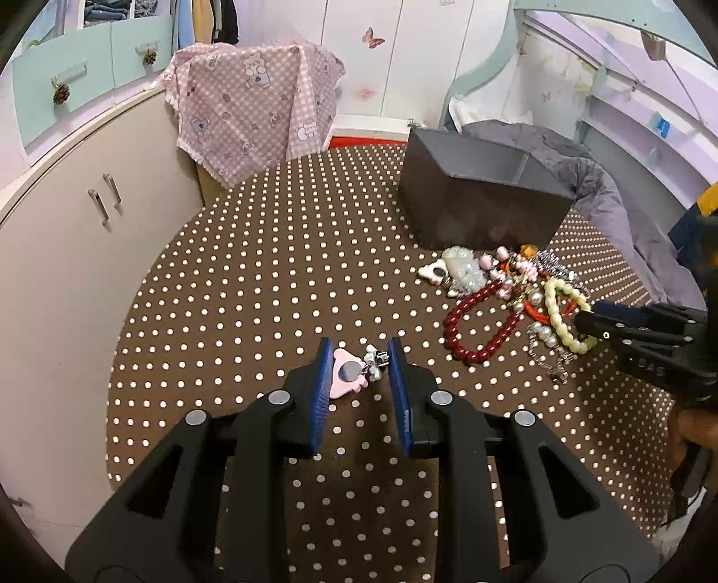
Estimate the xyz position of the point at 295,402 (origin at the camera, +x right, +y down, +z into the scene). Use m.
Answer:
(-0.020, 0.038, 0.077)

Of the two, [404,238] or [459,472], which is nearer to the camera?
[459,472]

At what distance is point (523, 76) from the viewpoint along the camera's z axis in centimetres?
120.8

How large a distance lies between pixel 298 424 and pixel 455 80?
182.6 cm

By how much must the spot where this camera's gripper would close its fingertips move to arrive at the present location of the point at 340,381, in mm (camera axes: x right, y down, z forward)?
(-9, 16, -3)

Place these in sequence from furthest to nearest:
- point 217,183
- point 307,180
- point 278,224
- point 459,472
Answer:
point 217,183, point 307,180, point 278,224, point 459,472

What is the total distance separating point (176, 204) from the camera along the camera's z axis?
2.688 feet

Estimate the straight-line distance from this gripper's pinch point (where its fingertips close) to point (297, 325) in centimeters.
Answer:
4.6

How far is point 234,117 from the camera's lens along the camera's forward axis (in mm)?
758

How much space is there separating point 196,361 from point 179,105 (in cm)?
95.4

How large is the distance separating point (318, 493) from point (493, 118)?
1.897 meters

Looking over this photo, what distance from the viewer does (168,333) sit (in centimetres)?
14.0

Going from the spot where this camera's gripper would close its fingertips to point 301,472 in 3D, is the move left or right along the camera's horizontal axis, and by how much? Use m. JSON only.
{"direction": "left", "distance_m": 0.027}

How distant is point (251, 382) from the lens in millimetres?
130

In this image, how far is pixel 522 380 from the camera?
145mm

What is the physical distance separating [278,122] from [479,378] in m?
0.922

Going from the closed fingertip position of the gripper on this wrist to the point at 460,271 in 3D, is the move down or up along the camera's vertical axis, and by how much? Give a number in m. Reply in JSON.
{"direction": "up", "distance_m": 0.039}

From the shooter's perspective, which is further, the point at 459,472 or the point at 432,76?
the point at 432,76

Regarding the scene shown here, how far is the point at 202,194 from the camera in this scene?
1.018 m

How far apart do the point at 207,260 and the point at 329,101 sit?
125.2cm

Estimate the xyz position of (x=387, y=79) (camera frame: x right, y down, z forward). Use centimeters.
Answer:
(15.4, -113.8, 129.6)

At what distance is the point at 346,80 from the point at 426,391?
65.87 inches

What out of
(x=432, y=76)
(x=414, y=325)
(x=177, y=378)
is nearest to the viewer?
(x=177, y=378)

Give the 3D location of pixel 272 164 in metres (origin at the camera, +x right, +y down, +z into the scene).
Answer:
(-0.312, -0.398, 0.888)

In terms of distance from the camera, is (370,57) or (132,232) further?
(370,57)

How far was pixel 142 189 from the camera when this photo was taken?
597 millimetres

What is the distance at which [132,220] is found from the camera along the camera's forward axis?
0.572m
